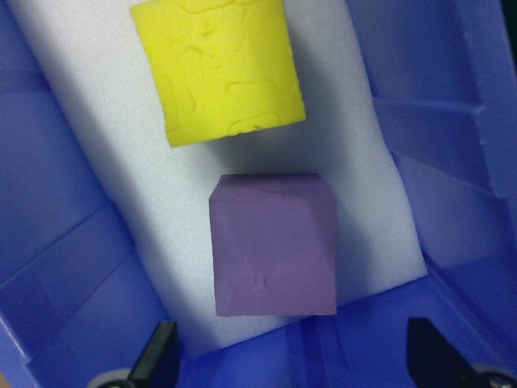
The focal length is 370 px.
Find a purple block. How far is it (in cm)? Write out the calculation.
Position in the image: (273, 222)
Opposite edges: (213, 245), (335, 244)
Size in the image = sqrt((335 - 213)^2 + (245 - 244)^2) = 122 px
Actual size ≈ 5.5 cm
Depth = focal length * actual size / size in the image = 370 * 5.5 / 122 = 16.7 cm
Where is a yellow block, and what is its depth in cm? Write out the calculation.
Position in the image: (220, 54)
Opposite edges: (153, 75), (290, 48)
Size in the image = sqrt((290 - 153)^2 + (75 - 48)^2) = 140 px
Actual size ≈ 5.8 cm
Depth = focal length * actual size / size in the image = 370 * 5.8 / 140 = 15.3 cm
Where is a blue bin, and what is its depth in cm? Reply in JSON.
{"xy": [81, 309], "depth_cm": 17.3}
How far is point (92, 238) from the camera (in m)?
0.198
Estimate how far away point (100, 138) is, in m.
0.217
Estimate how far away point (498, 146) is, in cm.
11.3
